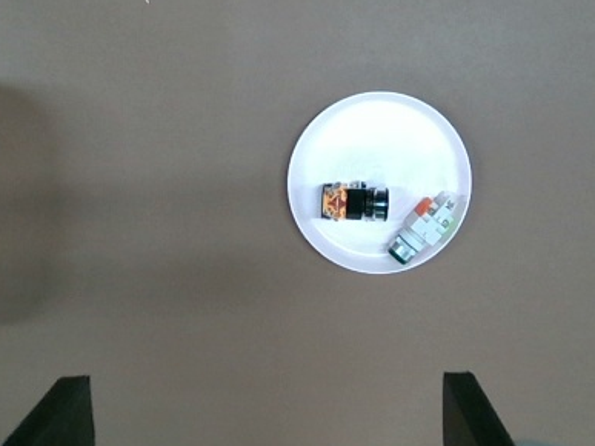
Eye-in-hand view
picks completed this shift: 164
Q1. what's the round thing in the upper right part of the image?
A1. It's a white round plate with two small parts on it.

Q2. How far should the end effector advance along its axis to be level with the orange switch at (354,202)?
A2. 42.6 cm.

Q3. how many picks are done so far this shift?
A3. 164 picks

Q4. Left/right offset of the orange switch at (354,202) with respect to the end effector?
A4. Right by 6.2 cm.

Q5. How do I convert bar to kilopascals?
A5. Multiply the value in bar by 100 to get kilopascals.

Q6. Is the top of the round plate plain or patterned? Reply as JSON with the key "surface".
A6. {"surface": "plain"}

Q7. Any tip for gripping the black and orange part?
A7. Close the jaws gently across its narrow sides near the middle so it doesn't roll or slip.

